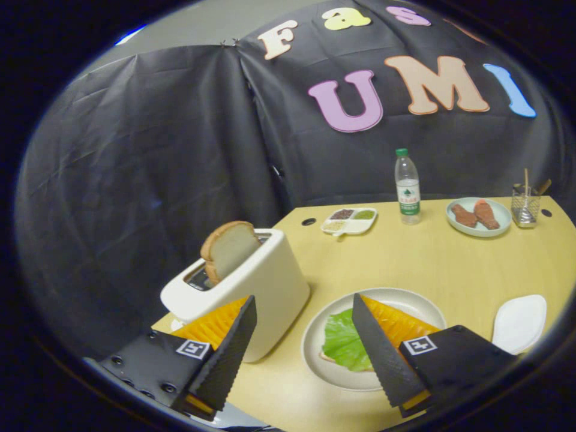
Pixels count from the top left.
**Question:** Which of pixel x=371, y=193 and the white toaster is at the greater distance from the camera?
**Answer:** Probably pixel x=371, y=193.

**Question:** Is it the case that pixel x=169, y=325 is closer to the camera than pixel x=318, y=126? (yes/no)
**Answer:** Yes

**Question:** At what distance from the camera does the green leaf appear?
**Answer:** I'd say 21.4 cm.

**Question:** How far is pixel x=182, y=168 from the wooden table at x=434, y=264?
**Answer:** ~92.5 cm

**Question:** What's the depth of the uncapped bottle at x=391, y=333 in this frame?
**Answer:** I can't answer that: there isn't an uncapped bottle in the photo.

